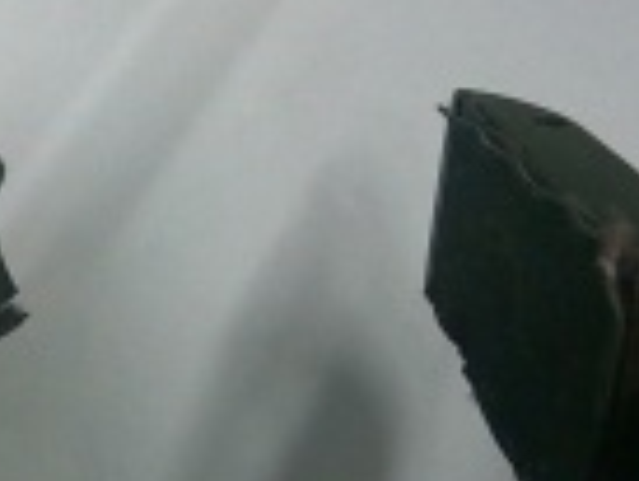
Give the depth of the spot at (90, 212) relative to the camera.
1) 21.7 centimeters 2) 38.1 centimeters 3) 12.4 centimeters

3

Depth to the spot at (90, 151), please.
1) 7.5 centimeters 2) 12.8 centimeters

2

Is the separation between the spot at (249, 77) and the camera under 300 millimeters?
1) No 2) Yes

2

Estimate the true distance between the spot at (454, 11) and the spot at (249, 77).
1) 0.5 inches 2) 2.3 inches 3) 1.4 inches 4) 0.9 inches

3

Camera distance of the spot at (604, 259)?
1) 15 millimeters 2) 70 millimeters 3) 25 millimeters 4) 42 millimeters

2

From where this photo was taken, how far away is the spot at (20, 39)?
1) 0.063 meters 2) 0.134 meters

2

